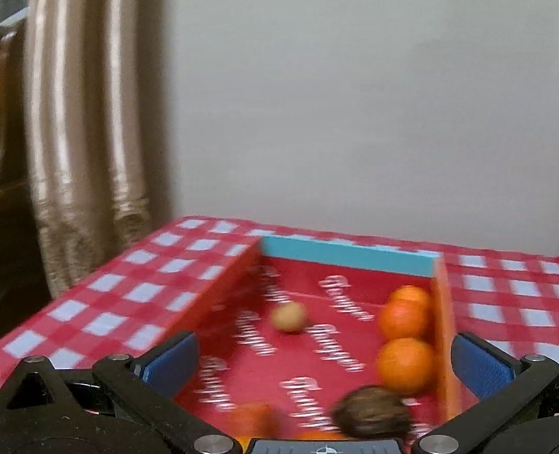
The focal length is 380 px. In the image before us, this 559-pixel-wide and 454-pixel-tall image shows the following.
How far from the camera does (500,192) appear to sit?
47.1 cm

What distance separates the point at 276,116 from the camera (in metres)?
0.55

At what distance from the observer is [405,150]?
503mm

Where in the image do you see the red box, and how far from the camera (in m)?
(235, 291), 0.313 m

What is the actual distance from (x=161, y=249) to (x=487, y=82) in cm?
48.0

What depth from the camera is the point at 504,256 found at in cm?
43.6

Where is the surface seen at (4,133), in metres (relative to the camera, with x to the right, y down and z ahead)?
(-0.523, -0.177, 0.572)

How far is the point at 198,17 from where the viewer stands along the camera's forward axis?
54.0 centimetres

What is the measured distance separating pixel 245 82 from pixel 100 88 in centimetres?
23.8

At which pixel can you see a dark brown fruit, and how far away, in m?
[371,413], 0.188 m

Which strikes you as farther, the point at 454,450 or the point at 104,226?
the point at 104,226

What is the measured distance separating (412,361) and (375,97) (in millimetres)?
382

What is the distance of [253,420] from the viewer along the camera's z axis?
19.4cm

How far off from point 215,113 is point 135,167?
0.505 feet

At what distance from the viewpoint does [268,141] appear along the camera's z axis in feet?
1.86

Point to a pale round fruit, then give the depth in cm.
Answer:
(289, 317), 29.8 cm

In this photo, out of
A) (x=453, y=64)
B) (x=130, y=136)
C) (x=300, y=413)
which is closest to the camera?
(x=300, y=413)

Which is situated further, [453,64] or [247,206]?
[247,206]

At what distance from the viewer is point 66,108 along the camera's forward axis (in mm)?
496

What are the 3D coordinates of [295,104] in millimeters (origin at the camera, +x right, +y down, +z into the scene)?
(20, -177, 536)
